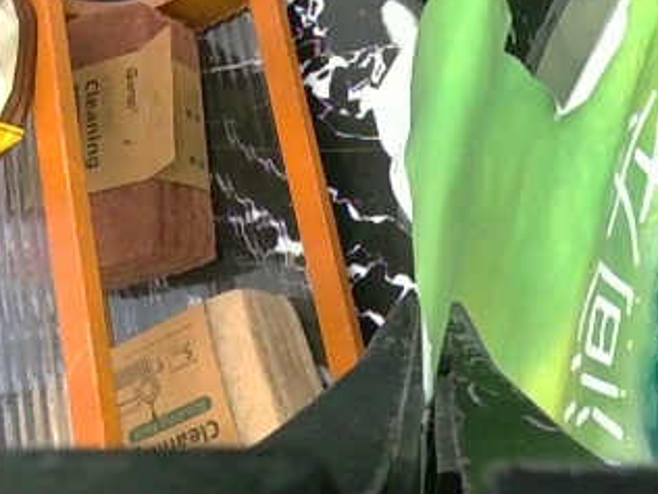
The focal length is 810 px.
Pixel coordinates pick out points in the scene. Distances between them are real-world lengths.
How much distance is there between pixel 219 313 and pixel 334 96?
14.9 cm

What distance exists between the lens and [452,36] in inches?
5.43

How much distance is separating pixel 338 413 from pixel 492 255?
0.231 ft

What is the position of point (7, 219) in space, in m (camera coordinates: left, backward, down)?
(0.143, -0.387, -0.013)

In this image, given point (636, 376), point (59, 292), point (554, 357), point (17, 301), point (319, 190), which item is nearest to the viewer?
point (554, 357)

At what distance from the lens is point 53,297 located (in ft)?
1.184

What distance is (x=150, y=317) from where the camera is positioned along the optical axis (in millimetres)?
523

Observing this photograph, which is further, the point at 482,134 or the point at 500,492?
the point at 482,134

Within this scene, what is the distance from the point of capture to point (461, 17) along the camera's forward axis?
140mm

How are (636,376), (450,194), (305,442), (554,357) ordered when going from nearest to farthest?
(305,442)
(450,194)
(554,357)
(636,376)

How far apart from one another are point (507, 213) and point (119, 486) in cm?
13.1

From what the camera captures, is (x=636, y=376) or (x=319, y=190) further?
(x=319, y=190)

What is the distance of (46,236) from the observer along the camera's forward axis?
0.367 meters

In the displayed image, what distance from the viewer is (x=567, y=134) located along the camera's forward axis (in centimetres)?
17.5

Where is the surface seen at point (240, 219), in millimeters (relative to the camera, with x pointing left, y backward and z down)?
(52, -506, -17)

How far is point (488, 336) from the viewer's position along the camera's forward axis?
0.153m

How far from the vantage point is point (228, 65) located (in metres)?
0.528

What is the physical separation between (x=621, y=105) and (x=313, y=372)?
0.280 meters

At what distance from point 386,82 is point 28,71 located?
7.38 inches

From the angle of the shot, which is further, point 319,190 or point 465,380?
point 319,190

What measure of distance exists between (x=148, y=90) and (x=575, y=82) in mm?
319

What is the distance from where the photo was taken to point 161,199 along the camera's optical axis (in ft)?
1.489

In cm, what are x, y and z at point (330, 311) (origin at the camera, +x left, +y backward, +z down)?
(-0.2, -43.8, 3.4)
